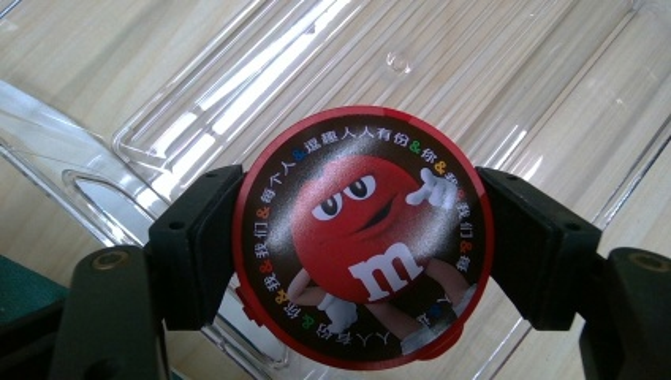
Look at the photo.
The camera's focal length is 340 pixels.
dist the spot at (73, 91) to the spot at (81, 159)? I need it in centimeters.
3.5 cm
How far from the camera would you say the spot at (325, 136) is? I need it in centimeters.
8.2 cm
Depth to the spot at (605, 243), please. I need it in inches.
7.0 in
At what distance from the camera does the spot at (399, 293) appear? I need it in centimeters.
7.9 cm
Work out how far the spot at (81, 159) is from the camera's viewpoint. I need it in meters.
0.161 m
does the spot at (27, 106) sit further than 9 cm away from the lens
yep
